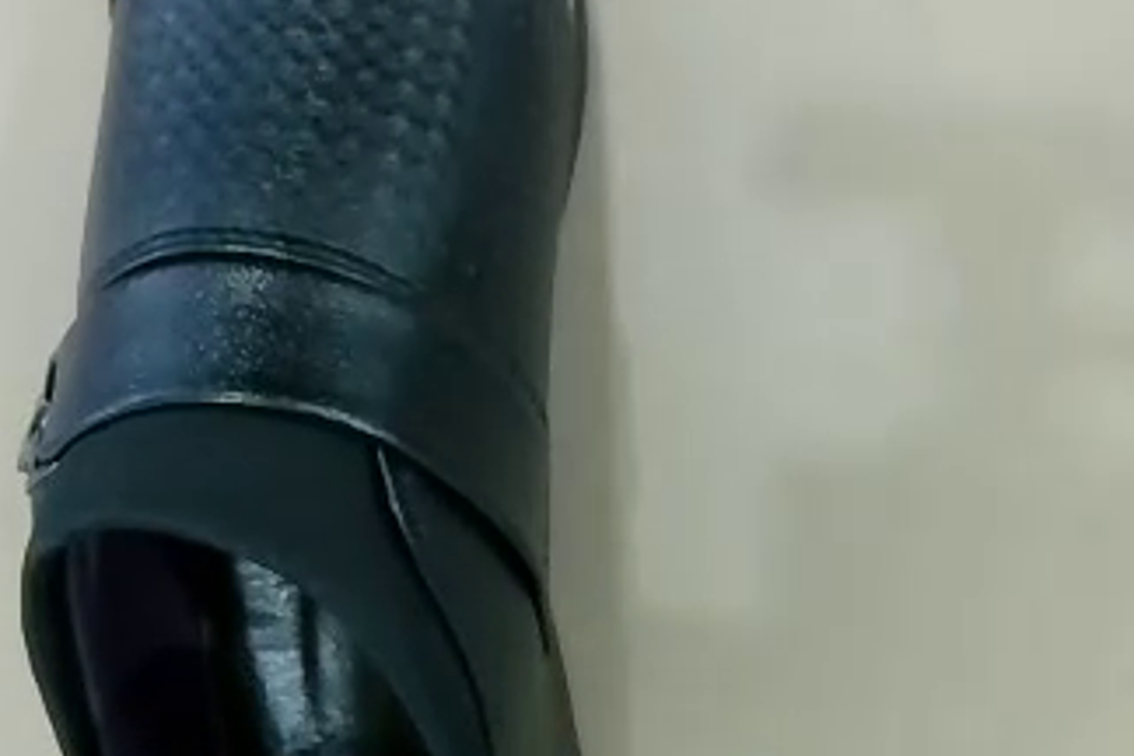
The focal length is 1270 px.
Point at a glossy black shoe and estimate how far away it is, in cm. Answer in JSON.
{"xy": [288, 442], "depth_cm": 15.7}
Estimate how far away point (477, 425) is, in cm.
17.5
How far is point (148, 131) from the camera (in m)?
0.176
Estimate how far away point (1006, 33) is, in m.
0.202
